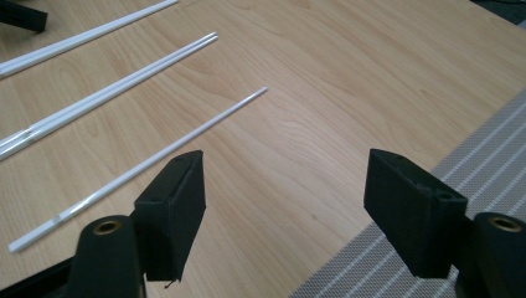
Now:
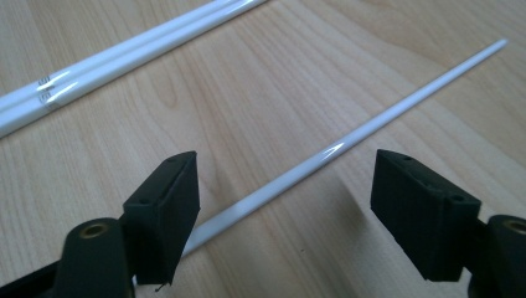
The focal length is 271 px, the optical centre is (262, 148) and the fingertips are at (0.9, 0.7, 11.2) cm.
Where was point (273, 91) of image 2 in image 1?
[147, 122]
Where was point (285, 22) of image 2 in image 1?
[158, 87]
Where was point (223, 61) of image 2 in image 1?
[123, 110]
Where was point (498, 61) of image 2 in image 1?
[264, 97]
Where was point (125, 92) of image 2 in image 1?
[71, 131]
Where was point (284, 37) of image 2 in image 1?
[156, 95]
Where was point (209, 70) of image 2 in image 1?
[115, 115]
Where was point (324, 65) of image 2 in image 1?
[175, 107]
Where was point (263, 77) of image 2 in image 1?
[143, 116]
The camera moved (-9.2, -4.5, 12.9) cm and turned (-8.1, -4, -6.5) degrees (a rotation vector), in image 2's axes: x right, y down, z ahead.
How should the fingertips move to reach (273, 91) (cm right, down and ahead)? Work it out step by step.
Match in image 1: (147, 122)
Lens distortion: small
With the camera's turn undone = (147, 122) rotated by (8.1, 4, 6.5) degrees = (172, 72)
Shift in x = 172 - 273 = -101 px
Pixels from centre = 172 - 262 = -90 px
Depth = (focal length · move right - pixels from centre · move ahead) / shift = (271 · (-9.2) - (-90) · 12.9) / (-101) = (-2493.2 - (-1161)) / (-101) = -1332.2 / (-101) = 13.2 cm
Right of the camera = (x - centre x) · depth / focal length = (273 - 262) · 13.2 / 271 = 0.5 cm
Down from the camera = (y - centre y) · depth / focal length = (91 - 148) · 13.2 / 271 = -2.8 cm
From the fingertips = (right, down, depth) - fingertips = (0.5, -2.8, 13.2) - (0.9, 0.7, 11.2) = (-0.4, -3.5, 2.0) cm
Would closing now pinch that exact spot? no
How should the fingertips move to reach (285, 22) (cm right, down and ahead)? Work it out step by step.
Match in image 1: (158, 87)
Lens distortion: small
With the camera's turn undone = (158, 87) rotated by (8.1, 4, 6.5) degrees = (185, 36)
Shift in x = 185 - 285 = -100 px
Pixels from centre = 185 - 262 = -77 px
Depth = (focal length · move right - pixels from centre · move ahead) / shift = (271 · (-9.2) - (-77) · 12.9) / (-100) = (-2493.2 - (-993.3)) / (-100) = -1499.9 / (-100) = 15.0 cm
Right of the camera = (x - centre x) · depth / focal length = (285 - 262) · 15.0 / 271 = 1.3 cm
Down from the camera = (y - centre y) · depth / focal length = (22 - 148) · 15.0 / 271 = -7.0 cm
From the fingertips = (right, down, depth) - fingertips = (1.3, -7.0, 15.0) - (0.9, 0.7, 11.2) = (0.4, -7.7, 3.8) cm
Would closing now pinch that exact spot? no
